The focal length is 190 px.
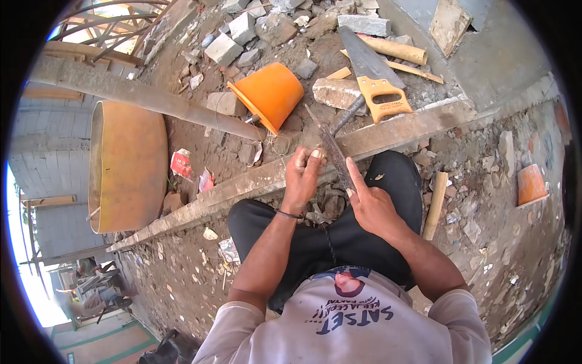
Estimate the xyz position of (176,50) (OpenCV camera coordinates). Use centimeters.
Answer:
(-93.1, -108.0, 95.1)

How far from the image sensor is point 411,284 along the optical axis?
0.375 meters

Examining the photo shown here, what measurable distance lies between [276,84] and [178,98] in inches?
11.11

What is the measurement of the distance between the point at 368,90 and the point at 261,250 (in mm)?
477

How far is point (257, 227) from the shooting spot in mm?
477

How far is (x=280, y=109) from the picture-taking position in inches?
20.56

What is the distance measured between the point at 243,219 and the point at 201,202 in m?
0.227

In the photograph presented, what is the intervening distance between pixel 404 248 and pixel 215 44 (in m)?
1.154

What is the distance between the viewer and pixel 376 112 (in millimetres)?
405

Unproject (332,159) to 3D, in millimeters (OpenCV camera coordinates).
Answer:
(86, -60, 400)

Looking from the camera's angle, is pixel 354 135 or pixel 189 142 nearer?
pixel 354 135

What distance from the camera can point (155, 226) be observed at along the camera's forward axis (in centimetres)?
83.2

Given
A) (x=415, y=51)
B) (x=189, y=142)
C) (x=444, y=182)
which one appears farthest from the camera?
(x=189, y=142)

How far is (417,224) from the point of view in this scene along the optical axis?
0.378 m

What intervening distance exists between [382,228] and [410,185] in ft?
0.512

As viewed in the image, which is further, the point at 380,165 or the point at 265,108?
the point at 265,108

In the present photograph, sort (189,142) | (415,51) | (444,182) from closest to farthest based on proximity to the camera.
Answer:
(415,51)
(444,182)
(189,142)

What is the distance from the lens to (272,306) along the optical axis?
445mm

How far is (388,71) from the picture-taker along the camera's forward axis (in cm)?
40.0

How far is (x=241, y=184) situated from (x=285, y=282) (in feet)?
1.005

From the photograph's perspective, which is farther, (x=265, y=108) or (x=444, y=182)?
(x=444, y=182)

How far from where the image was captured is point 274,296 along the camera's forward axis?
466 mm

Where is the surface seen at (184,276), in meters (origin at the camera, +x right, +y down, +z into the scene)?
(-0.924, 0.754, 1.242)
